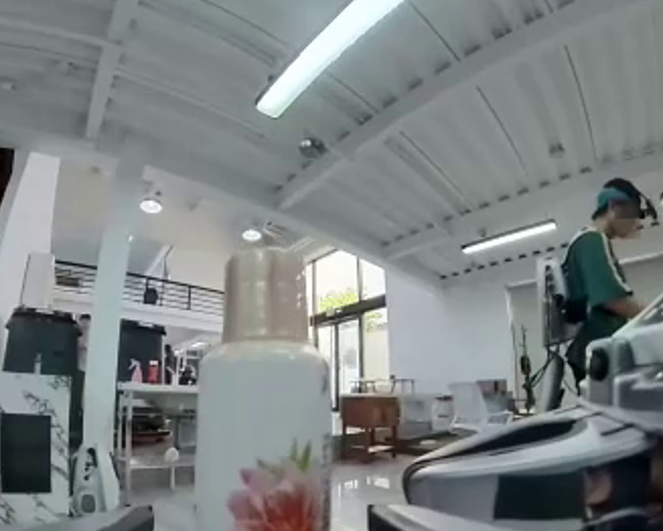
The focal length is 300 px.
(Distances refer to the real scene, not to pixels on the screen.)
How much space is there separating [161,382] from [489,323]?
5.11 meters

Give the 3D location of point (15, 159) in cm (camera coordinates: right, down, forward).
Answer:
(-273.9, -123.2, 198.5)

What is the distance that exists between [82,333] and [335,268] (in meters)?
5.11

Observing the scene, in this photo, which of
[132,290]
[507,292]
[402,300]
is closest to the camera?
[507,292]

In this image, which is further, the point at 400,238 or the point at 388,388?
the point at 388,388

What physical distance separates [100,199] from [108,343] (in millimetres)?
4598

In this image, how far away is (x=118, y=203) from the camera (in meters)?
2.19

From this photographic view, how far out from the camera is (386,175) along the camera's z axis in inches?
133.02

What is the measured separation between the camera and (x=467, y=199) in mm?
3762

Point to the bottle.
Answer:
[268,416]

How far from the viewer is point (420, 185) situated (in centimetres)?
355.2

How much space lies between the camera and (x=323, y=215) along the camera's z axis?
394.3 centimetres

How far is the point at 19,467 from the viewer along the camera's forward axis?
0.82 metres

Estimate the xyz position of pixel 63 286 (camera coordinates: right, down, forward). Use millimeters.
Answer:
(-7013, 117, 6376)

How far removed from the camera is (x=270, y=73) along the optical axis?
2232mm

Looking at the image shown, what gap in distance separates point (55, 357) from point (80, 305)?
6.12 metres

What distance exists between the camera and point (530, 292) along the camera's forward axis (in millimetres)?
4984

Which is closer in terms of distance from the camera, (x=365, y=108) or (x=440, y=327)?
(x=365, y=108)
